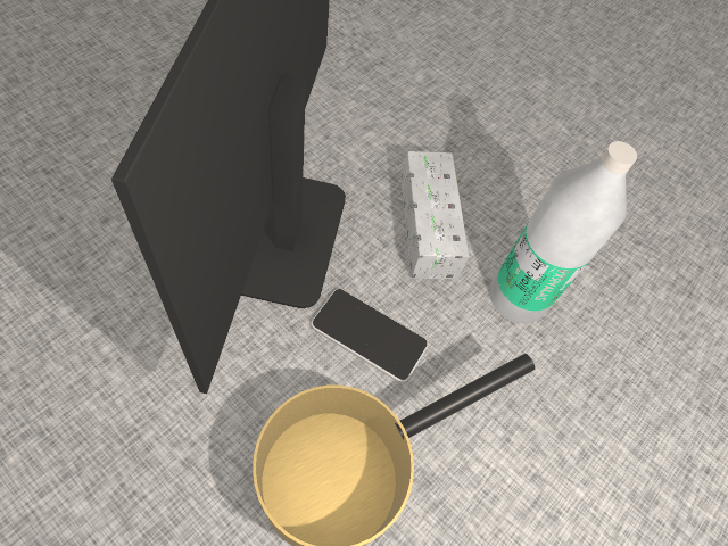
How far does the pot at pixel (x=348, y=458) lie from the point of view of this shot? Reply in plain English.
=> Around 27.9 in.
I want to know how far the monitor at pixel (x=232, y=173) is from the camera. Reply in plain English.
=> Around 20.6 in.
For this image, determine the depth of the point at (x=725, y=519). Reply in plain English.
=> About 28.5 in from the camera.
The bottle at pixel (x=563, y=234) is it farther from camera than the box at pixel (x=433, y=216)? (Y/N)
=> N
